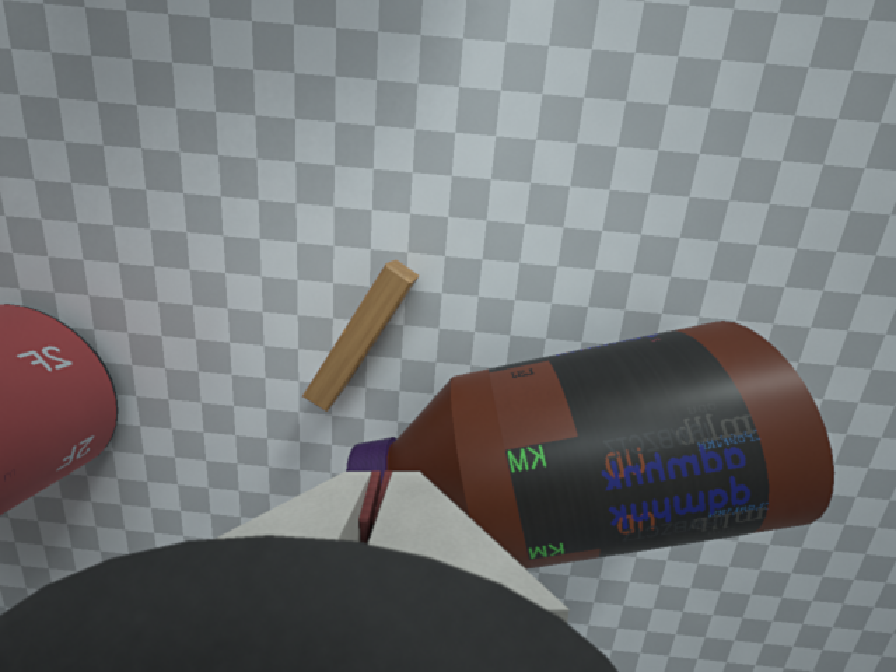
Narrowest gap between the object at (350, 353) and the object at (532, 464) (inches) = 0.6
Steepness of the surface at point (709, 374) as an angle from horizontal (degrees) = 56
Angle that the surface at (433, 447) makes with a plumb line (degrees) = 32
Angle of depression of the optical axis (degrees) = 75
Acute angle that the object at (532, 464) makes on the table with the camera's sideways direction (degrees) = 13
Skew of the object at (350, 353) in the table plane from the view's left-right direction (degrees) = 56
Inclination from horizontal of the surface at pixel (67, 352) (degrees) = 90
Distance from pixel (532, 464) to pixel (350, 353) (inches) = 2.8
